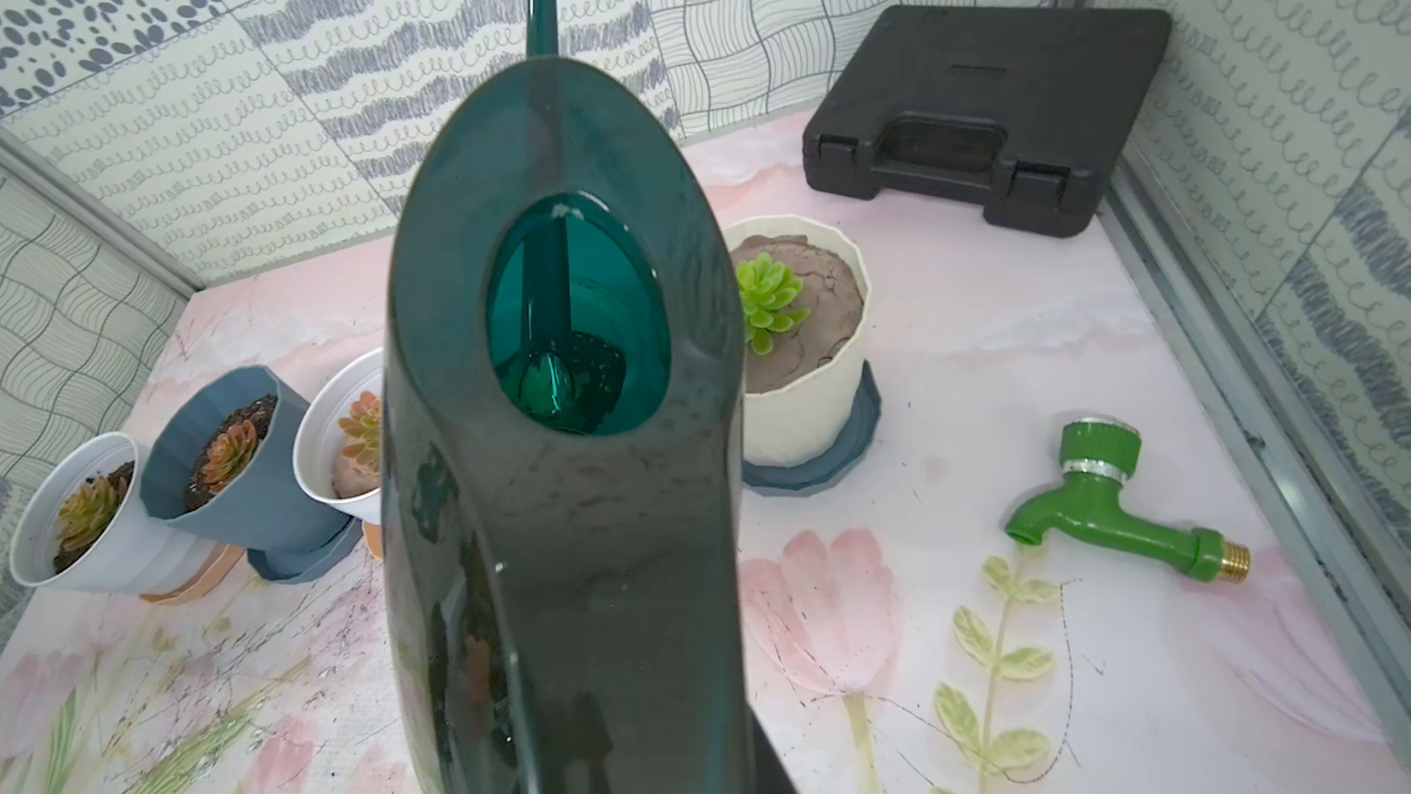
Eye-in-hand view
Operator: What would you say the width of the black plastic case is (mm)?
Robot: 231
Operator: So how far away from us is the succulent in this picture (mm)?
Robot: 351
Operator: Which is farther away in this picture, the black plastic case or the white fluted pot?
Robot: black plastic case
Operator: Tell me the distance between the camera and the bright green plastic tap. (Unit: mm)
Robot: 334
